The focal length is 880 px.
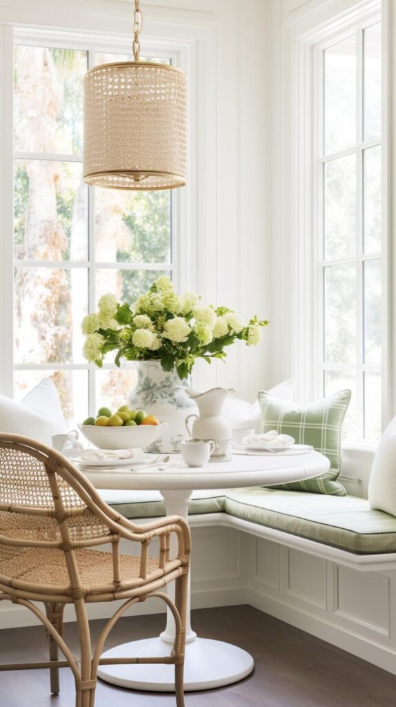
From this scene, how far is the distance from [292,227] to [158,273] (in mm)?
707

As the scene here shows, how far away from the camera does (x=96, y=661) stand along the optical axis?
6.61 ft

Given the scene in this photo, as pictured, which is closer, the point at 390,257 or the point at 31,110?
the point at 390,257

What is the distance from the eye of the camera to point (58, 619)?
8.64 feet

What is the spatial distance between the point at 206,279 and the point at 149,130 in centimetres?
157

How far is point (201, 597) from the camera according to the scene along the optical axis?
3891mm

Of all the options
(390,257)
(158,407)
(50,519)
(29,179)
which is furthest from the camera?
(29,179)

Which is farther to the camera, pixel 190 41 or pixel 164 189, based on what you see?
pixel 190 41

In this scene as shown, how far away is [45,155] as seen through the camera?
4.25m

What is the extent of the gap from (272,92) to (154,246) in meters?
0.99

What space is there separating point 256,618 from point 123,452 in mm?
1519

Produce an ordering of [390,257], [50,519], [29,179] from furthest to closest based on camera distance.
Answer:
[29,179] → [390,257] → [50,519]

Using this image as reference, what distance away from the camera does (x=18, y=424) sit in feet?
11.7

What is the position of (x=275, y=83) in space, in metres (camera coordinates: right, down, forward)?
(0.39, -1.37, 4.46)

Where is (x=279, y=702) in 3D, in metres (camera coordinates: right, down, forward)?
(0.26, 1.10, 2.77)

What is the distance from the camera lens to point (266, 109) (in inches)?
178

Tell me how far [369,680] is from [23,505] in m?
1.47

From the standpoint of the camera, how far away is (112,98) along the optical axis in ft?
9.47

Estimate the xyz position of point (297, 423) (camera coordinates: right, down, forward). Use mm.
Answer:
(432, 303, 3807)

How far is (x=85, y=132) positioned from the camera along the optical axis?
118 inches

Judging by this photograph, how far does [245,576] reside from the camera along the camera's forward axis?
401 centimetres

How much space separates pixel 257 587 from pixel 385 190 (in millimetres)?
1815

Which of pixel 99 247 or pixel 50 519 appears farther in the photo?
pixel 99 247
